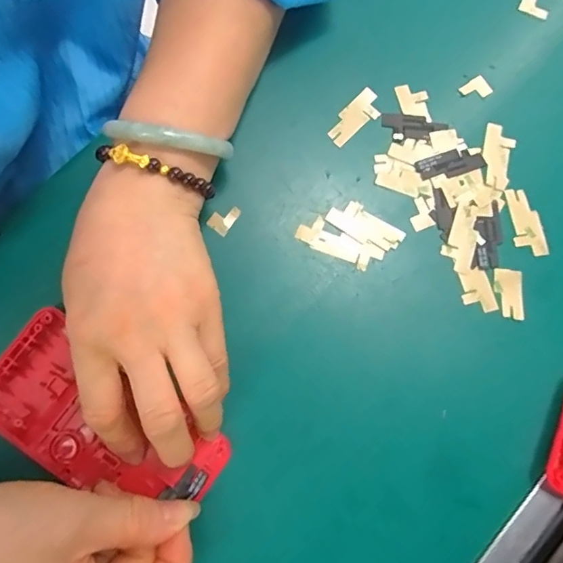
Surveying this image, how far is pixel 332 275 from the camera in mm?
279

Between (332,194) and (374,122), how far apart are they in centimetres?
5.2

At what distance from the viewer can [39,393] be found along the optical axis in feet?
0.844

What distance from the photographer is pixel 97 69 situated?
0.271 m

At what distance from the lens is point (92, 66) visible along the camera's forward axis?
0.270m

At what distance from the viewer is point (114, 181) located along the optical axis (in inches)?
9.07

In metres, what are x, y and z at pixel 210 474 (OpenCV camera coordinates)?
(-0.036, 0.095, 0.254)

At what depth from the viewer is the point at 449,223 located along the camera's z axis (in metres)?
0.286

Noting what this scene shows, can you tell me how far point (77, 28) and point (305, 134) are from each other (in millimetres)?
140

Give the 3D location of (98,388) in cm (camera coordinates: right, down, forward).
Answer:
(-8.0, 4.6, 21.8)

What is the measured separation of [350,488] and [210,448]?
0.079 metres

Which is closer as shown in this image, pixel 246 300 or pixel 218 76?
pixel 218 76

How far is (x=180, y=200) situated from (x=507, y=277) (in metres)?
0.185

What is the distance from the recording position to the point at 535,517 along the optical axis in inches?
10.53

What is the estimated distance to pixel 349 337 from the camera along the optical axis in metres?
0.277

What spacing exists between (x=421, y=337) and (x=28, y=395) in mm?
210

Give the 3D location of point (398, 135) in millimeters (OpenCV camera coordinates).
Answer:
(70, -88, 292)

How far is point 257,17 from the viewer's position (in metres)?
0.249

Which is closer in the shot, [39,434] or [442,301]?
[39,434]

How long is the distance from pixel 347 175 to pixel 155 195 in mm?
116

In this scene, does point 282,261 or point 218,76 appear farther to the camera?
point 282,261
